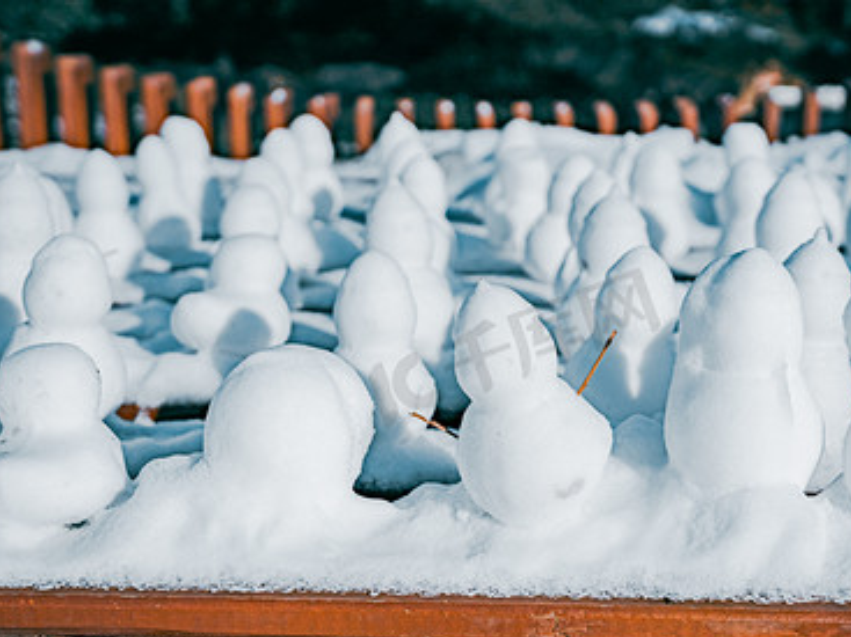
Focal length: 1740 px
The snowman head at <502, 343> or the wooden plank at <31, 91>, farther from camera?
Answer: The wooden plank lies farther out.
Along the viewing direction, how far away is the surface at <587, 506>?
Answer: Somewhere near 4.6 ft.
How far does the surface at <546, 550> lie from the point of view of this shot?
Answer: Approximately 4.5 ft.
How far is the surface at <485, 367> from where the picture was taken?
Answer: 4.5 ft from the camera.
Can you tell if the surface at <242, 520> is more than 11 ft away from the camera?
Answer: No.
